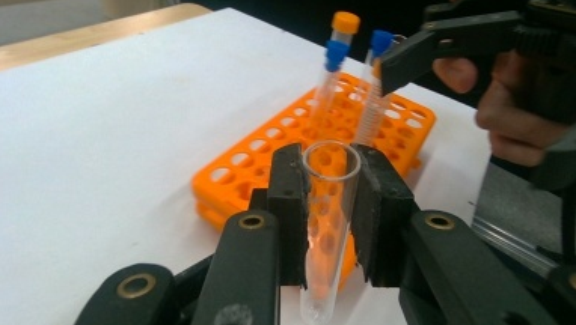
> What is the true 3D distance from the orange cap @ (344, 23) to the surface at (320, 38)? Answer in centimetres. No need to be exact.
100 centimetres
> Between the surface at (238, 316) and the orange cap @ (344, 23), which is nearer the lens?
The surface at (238, 316)
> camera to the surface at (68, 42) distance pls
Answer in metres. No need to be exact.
0.47 metres
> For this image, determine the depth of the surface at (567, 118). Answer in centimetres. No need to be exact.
19 centimetres
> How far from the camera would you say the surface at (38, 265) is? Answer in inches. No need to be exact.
8 inches
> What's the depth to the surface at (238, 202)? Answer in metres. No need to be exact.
0.22 metres
